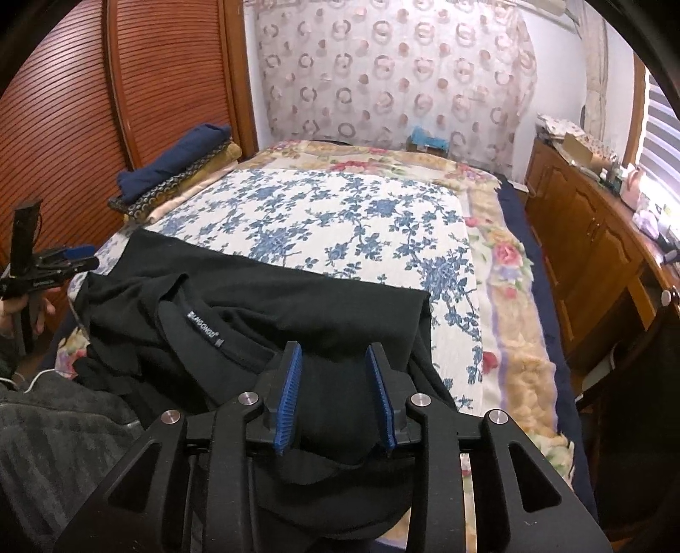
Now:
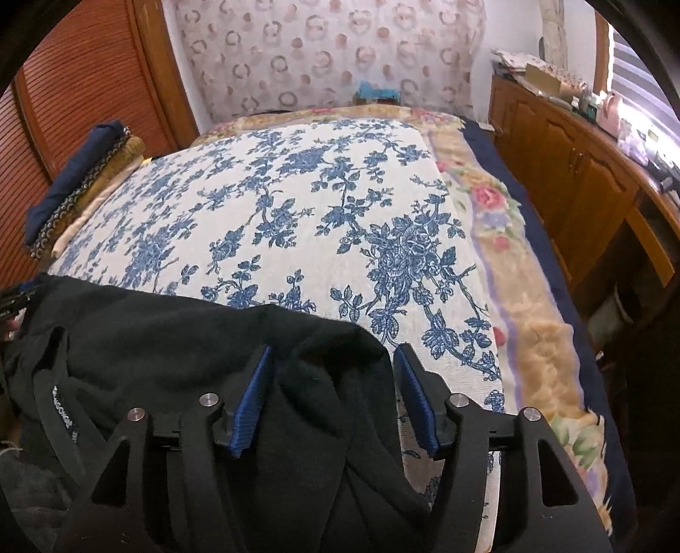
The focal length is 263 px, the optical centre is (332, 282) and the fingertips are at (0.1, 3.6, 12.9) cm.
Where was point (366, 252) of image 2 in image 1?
[420, 272]
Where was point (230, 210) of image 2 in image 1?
[336, 230]
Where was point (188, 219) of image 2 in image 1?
[302, 227]
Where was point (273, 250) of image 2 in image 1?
[368, 261]
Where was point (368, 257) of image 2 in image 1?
[420, 275]
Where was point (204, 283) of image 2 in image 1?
[324, 270]
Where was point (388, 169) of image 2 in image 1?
[436, 225]
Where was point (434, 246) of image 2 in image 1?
[457, 276]
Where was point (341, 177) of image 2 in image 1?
[407, 225]
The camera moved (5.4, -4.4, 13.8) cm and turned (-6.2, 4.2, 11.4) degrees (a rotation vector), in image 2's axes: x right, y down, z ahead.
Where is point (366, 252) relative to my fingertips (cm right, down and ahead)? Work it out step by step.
Match in image 1: (420, 272)
Lens distortion: too large to triangulate
Depth: about 17.2 cm
Right of the camera = (x - centre x) * depth / focal length = (366 - 332) * 17.2 / 263 = 2.2 cm
Down from the camera = (y - centre y) * depth / focal length = (252 - 282) * 17.2 / 263 = -2.0 cm
From the fingertips = (right, down, depth) - fingertips = (2.2, -2.0, 17.2) - (0.1, 3.6, 12.9) = (2.1, -5.6, 4.3) cm
Between the fingers? no
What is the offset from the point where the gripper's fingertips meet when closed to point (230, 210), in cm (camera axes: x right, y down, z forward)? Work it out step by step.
Match in image 1: (336, 230)
Lens distortion: too large to triangulate
Depth: about 22.5 cm
Right of the camera: about -9.5 cm
Down from the camera: about -6.7 cm
From the fingertips = (right, down, depth) - fingertips = (-9.5, -6.7, 22.5) - (0.1, 3.6, 12.9) = (-9.6, -10.3, 9.6) cm
Between the fingers? no
